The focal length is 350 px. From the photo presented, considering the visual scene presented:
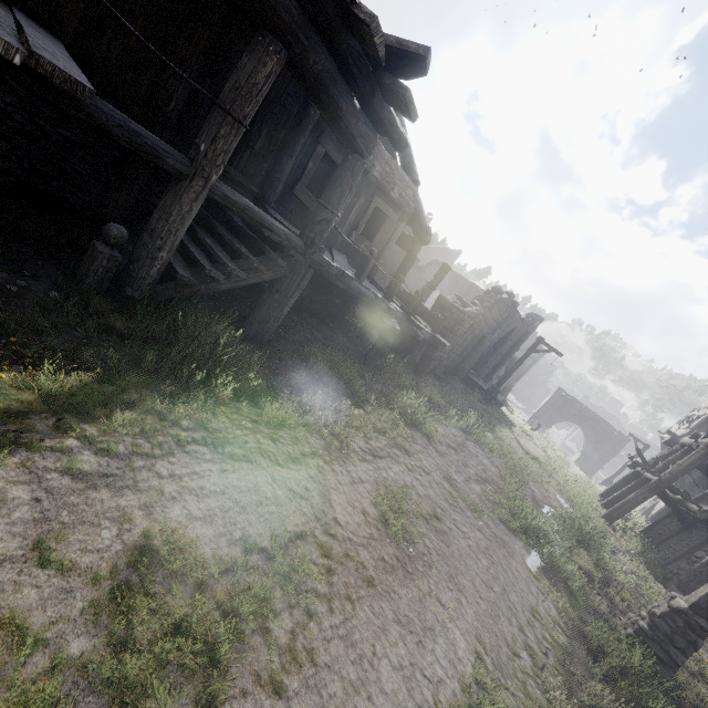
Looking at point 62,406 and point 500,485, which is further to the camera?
point 500,485

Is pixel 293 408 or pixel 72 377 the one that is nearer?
pixel 72 377

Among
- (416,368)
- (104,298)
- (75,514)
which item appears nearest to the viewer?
(75,514)

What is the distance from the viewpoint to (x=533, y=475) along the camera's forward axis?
12.0 meters

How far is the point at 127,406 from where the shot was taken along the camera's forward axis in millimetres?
3482

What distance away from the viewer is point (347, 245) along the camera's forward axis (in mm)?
10445

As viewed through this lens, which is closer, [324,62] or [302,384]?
[324,62]

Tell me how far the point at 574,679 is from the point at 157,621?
209 inches

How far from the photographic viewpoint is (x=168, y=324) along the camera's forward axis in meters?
5.02

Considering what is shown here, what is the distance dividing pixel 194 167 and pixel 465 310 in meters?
11.3

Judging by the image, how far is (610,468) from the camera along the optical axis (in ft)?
239

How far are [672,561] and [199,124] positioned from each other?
1946 cm

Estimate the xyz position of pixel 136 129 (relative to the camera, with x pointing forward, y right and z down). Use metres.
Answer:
(4.03, -2.48, -2.55)

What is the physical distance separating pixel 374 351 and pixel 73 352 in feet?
26.5

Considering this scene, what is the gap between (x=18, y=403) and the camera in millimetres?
2830

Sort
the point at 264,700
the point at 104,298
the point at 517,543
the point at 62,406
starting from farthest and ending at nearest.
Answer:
the point at 517,543 → the point at 104,298 → the point at 62,406 → the point at 264,700

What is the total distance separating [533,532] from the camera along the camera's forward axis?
6.88 meters

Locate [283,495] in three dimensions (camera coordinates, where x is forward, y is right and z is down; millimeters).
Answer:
(3729, -740, 1486)

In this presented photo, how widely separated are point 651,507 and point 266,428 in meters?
29.0

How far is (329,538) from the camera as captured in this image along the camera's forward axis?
3654 mm

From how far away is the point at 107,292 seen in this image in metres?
4.94

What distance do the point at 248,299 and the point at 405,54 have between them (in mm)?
5518

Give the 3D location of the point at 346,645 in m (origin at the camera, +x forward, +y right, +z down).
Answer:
(2.77, -0.06, 2.28)
